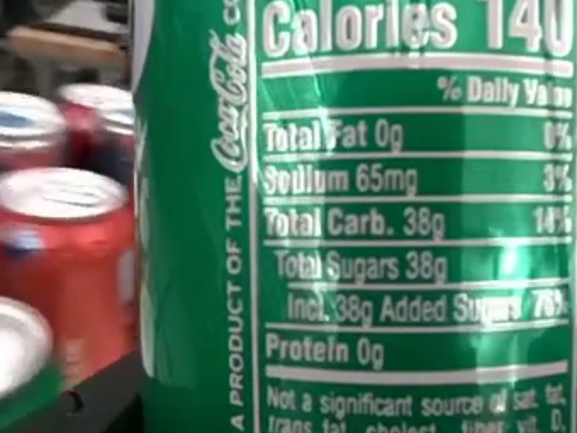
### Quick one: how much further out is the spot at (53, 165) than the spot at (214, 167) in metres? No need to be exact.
My estimate is 0.24 m.

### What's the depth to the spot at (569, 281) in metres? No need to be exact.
0.06 m, roughly.

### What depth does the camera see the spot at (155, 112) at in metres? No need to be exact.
Its depth is about 0.07 m.

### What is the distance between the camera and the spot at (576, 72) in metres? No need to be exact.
The camera is 0.06 m from the spot at (576, 72).

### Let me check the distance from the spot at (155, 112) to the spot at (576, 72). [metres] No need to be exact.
roughly 0.05 m

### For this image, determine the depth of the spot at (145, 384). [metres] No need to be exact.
I'd estimate 0.07 m.

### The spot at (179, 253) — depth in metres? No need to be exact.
Looks like 0.06 m.

